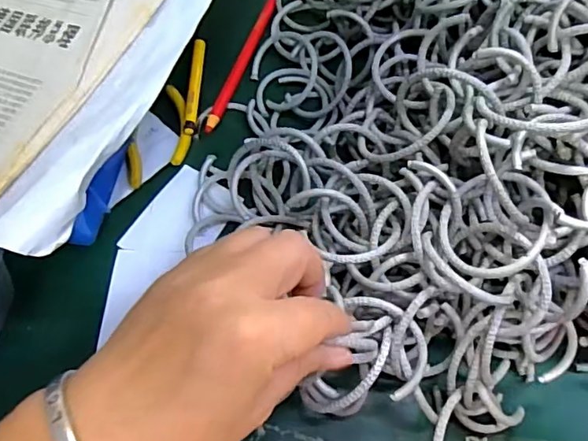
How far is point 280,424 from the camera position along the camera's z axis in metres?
0.306

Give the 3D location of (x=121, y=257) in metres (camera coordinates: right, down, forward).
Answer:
(-0.115, 0.025, 0.346)

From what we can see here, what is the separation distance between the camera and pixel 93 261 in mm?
349

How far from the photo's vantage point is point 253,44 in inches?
16.11

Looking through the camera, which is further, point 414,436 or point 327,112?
point 327,112

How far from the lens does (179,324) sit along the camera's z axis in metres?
0.195

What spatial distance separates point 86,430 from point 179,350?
0.042m

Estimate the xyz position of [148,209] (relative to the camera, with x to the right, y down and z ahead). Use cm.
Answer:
(-10.1, -0.8, 36.0)

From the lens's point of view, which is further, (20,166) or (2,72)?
(2,72)

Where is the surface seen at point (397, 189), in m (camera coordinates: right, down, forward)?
(0.061, -0.018, 0.295)

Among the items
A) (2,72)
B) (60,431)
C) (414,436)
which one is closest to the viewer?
(60,431)

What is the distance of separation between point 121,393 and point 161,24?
200 mm

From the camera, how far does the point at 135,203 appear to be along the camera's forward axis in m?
0.363

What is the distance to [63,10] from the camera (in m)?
0.288

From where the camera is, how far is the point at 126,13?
0.936 feet

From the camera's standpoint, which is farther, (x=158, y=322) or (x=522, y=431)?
(x=522, y=431)

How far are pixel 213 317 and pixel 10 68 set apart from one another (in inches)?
7.39

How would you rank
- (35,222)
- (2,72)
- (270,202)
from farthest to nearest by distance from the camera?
(270,202), (2,72), (35,222)

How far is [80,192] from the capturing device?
24.4 centimetres

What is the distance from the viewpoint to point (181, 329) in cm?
19.4

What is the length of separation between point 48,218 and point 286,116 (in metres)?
0.203

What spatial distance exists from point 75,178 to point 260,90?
0.190 meters

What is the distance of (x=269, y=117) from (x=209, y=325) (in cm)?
22.8
